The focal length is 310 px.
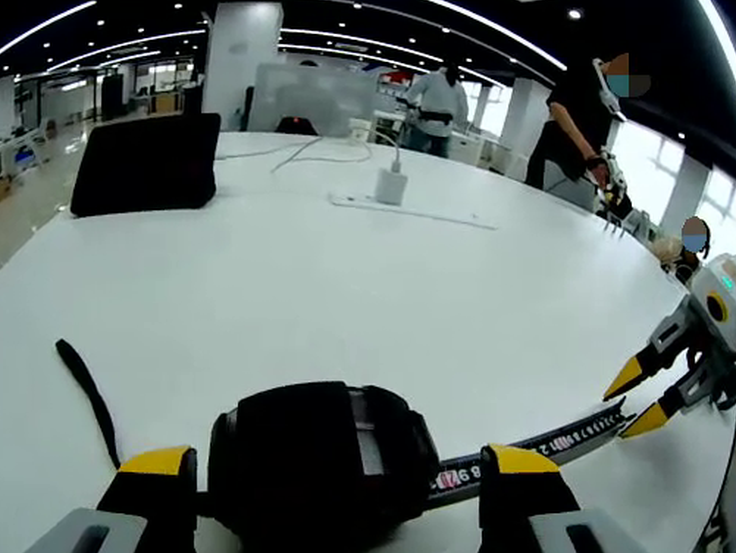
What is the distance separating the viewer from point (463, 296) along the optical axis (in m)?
0.321

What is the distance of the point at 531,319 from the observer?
12.40 inches

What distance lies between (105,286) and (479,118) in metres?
6.898

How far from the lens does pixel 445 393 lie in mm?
209

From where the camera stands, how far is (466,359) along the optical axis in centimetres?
24.2

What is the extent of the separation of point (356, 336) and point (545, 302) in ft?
0.896

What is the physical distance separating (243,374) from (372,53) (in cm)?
685.8

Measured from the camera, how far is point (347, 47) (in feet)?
16.679

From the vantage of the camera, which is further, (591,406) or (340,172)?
(340,172)

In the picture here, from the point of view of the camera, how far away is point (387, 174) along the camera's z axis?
471mm

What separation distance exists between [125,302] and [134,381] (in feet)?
0.302

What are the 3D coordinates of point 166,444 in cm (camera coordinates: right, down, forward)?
(-11.5, 9.4, 13.0)

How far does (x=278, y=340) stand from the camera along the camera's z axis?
219 millimetres

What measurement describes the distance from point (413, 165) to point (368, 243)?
56.0 centimetres

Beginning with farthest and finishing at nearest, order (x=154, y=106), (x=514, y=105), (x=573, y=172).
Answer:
(x=514, y=105) → (x=154, y=106) → (x=573, y=172)

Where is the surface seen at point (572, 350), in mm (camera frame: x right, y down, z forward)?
(231, 76, 286)

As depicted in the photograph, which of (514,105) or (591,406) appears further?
(514,105)

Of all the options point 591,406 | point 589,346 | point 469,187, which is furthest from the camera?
point 469,187

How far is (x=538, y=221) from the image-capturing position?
27.94 inches

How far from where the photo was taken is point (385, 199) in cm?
49.1

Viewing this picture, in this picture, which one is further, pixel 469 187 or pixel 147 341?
pixel 469 187

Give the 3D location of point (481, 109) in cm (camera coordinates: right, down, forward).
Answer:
(239.8, -353.8, 554.6)

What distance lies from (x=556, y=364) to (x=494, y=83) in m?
6.973
